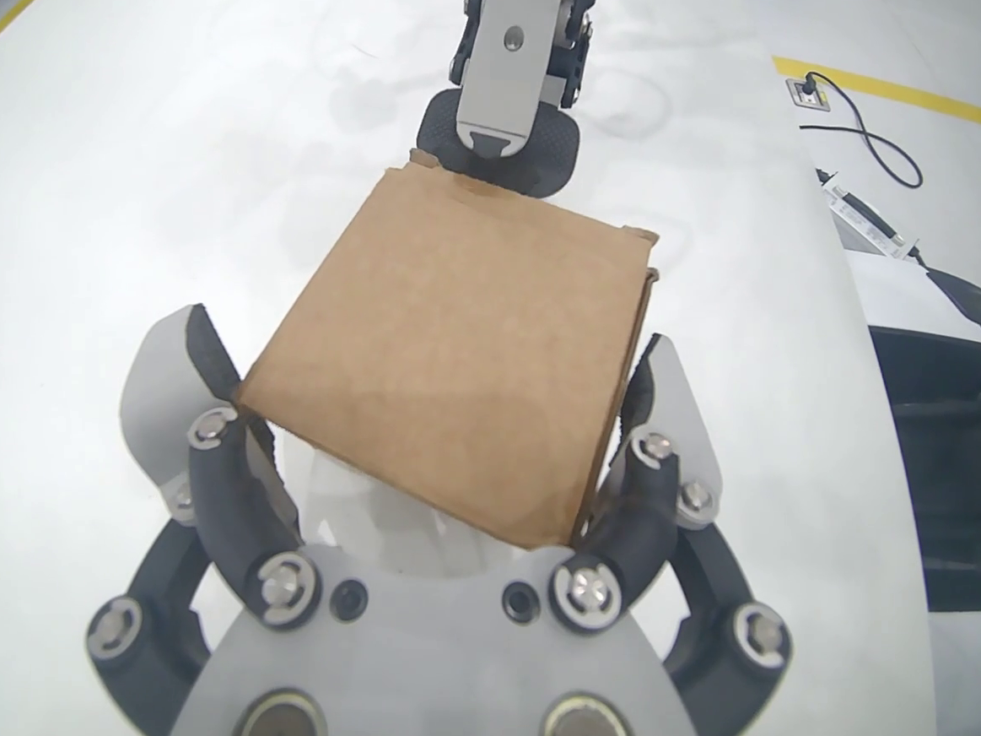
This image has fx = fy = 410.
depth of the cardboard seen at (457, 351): 0.097 m
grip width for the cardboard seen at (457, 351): 0.082 m
